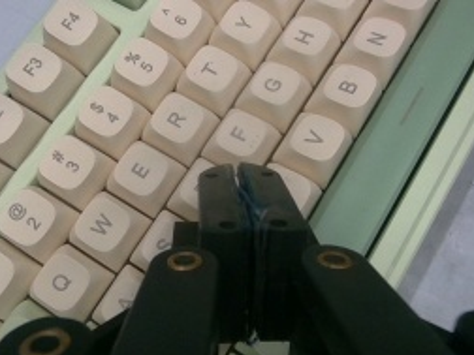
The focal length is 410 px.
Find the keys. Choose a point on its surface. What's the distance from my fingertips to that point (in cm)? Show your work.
Where the fingertips would meet: pixel (232, 208), depth ≈ 10.8 cm
Keys: pixel (243, 141), depth ≈ 11.6 cm
Ahead = object depth - fingertip depth = 11.6 - 10.8 = 0.8 cm
Right of the fingertips ≈ 0.3 cm
Down from the fingertips ≈ -1.9 cm
Straight-line distance = √(ahead² + right² + down²) = √(0.8² + 0.3² + (-1.9)²) = 2.1 cm
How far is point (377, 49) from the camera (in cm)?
11.9
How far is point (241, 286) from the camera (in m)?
0.08
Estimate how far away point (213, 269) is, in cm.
7.5
